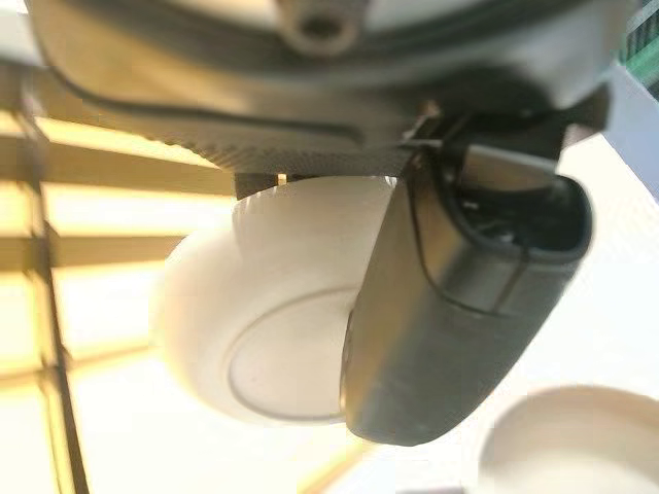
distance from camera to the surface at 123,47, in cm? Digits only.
4.4
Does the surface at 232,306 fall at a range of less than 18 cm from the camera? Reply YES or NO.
YES
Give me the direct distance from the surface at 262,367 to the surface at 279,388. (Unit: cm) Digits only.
2.1
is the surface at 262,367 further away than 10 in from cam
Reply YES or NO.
NO
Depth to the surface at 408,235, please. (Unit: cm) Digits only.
6.3
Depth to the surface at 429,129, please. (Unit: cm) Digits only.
5.5
